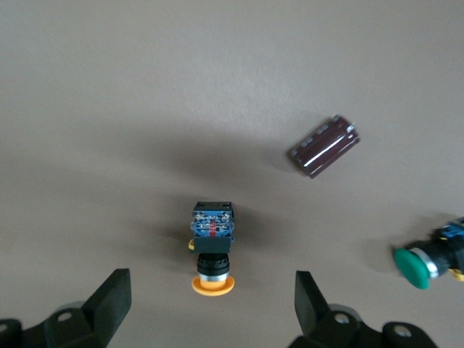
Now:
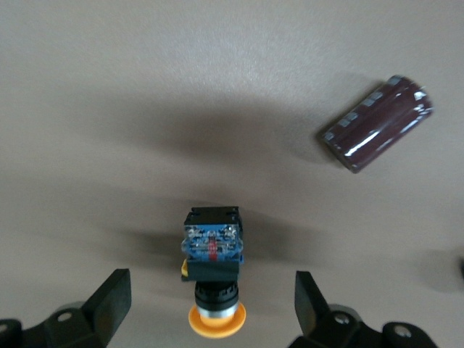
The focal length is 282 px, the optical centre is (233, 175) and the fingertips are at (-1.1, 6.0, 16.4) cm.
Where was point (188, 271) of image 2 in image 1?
[194, 245]
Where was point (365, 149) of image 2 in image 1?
[317, 162]
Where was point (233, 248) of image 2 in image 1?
[227, 228]
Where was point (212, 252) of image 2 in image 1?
[212, 231]
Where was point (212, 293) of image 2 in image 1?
[211, 263]
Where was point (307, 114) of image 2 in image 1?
[280, 138]
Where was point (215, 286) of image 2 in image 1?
[213, 257]
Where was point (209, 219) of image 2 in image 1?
[211, 207]
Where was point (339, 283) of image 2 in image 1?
[305, 262]
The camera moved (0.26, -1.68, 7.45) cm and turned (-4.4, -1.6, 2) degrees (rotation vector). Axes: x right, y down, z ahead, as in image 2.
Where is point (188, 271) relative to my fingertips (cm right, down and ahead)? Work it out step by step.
Same point in image 1: (194, 245)
Lens distortion: small
With the camera's turn undone = (194, 245) rotated by (4.4, 1.6, -2) degrees = (205, 223)
Parallax in y = 223 − 271 = -48 px
Pixels from centre = 223 − 175 = 48 px
Depth = (focal length × move down − pixels from centre × move ahead) ÷ parallax = (282 × (-1.68) − 48 × 7.45) ÷ (-48) = (-473.76 − 357.6) ÷ (-48) = -831.36 ÷ (-48) = 17.3 cm
Right of the camera = (x − centre x) × depth ÷ focal length = (188 − 233) × 17.3 ÷ 282 = -2.8 cm
Down from the camera = (y − centre y) × depth ÷ focal length = (271 − 175) × 17.3 ÷ 282 = 5.9 cm
From the fingertips = (right, down, depth) − fingertips = (-2.8, 5.9, 17.3) − (-1.1, 6.0, 16.4) = (-1.7, -0.1, 0.9) cm
Would closing now pinch that exact spot? maybe
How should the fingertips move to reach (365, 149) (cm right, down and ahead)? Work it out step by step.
Same point in image 1: (317, 162)
Lens distortion: small
With the camera's turn undone = (317, 162) rotated by (4.4, 1.6, -2) degrees = (325, 137)
Parallax in x = 325 − 365 = -40 px
Pixels from centre = 325 − 233 = 92 px
Depth = (focal length × move right − pixels from centre × move ahead) ÷ parallax = (282 × 0.26 − 92 × 7.45) ÷ (-40) = (73.32 − 685.4) ÷ (-40) = -612.08 ÷ (-40) = 15.3 cm
Right of the camera = (x − centre x) × depth ÷ focal length = (365 − 233) × 15.3 ÷ 282 = 7.2 cm
Down from the camera = (y − centre y) × depth ÷ focal length = (149 − 175) × 15.3 ÷ 282 = -1.4 cm
From the fingertips = (right, down, depth) − fingertips = (7.2, -1.4, 15.3) − (-1.1, 6.0, 16.4) = (8.3, -7.4, -1.1) cm
Would closing now pinch that exact spot? no
